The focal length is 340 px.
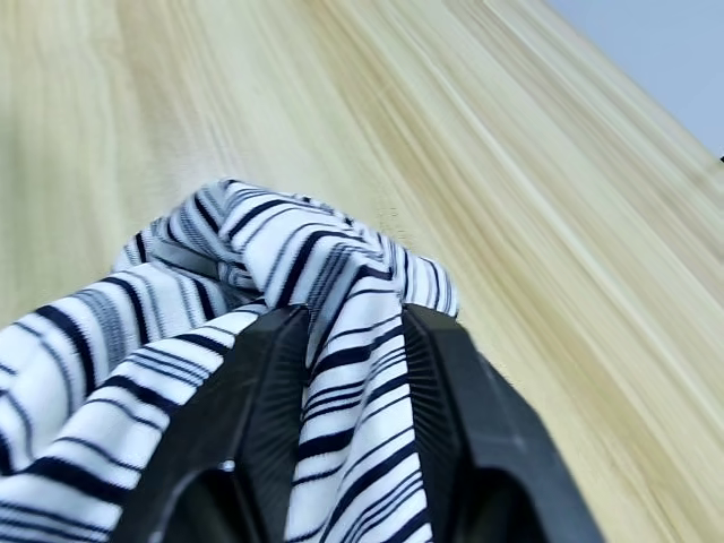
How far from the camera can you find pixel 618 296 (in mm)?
263

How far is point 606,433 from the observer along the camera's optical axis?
19.1 centimetres

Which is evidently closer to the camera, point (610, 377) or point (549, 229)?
point (610, 377)

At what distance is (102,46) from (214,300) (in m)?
0.207

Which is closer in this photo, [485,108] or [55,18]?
[55,18]

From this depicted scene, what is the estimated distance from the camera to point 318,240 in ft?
0.373

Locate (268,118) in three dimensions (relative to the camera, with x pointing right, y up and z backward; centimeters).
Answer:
(-6.2, 11.9, -23.4)

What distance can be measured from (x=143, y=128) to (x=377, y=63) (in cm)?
22.9

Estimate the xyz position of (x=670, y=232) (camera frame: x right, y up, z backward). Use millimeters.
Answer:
(318, 62, -350)

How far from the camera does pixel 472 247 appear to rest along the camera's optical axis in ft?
0.778

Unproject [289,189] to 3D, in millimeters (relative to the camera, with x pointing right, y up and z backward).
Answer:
(-43, 62, -208)

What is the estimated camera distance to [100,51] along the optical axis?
213 mm

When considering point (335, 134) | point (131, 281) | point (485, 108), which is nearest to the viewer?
point (131, 281)

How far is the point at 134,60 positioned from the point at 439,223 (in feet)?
0.738

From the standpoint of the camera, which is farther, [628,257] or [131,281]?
[628,257]

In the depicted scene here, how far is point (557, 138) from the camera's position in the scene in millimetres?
374

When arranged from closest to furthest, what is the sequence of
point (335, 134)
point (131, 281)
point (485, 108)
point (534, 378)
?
point (131, 281) → point (534, 378) → point (335, 134) → point (485, 108)

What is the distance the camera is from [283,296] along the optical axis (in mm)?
111

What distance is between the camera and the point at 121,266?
0.471ft

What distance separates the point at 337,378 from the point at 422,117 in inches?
10.89

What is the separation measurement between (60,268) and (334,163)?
0.530ft

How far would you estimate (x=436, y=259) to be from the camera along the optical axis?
8.65 inches

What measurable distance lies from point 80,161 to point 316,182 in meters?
0.122
